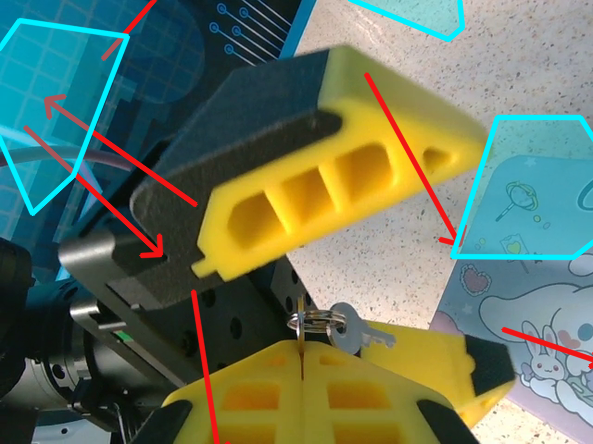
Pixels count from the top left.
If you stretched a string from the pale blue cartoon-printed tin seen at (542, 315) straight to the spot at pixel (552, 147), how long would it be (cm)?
15.5 centimeters
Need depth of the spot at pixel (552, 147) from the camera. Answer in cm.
27.0 centimeters
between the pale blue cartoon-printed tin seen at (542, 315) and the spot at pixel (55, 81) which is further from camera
the spot at pixel (55, 81)
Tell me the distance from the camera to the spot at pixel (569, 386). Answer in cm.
16.3 centimeters
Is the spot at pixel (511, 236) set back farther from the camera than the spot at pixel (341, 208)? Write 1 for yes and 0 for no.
1
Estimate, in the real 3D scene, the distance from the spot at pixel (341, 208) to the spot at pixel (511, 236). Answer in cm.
17.3 centimeters
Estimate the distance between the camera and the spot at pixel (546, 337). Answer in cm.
17.5 centimeters
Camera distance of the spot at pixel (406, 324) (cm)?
31.9 centimeters
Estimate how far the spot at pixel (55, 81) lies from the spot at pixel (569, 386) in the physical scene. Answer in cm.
69.2 centimeters
